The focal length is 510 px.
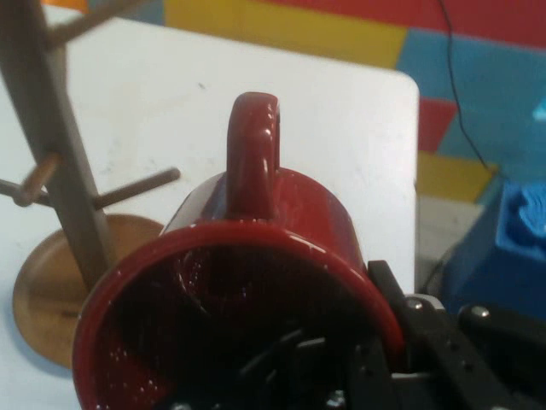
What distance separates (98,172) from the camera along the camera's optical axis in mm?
537

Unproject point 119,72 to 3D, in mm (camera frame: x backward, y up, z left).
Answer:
(-630, 160, 187)

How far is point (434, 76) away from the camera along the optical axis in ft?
3.209

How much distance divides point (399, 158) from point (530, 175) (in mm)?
717

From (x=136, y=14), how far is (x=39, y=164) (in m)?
0.787

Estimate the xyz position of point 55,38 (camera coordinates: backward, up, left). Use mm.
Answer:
(-242, 77, 101)

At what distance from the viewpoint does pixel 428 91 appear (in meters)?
1.010

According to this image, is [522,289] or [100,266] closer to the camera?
[100,266]

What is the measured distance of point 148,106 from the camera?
23.64 inches

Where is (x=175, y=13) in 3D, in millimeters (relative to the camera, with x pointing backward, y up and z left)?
(-953, 350, 180)

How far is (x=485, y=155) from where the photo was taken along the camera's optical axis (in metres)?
1.134

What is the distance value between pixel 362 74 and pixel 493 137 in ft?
1.775

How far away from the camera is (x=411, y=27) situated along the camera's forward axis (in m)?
0.904

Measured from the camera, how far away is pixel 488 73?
957 mm

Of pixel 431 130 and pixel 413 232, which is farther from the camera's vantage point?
pixel 431 130

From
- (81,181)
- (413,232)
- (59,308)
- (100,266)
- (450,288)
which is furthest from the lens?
(450,288)

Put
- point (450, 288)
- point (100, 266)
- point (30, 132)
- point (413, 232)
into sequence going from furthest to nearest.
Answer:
point (450, 288) → point (413, 232) → point (100, 266) → point (30, 132)

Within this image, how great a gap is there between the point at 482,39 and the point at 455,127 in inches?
8.45

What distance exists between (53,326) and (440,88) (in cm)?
82.8

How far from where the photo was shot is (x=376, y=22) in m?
0.906

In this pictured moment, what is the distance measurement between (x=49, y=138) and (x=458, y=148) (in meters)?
0.999

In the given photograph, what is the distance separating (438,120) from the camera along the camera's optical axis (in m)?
1.066

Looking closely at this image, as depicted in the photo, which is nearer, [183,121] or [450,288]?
[183,121]
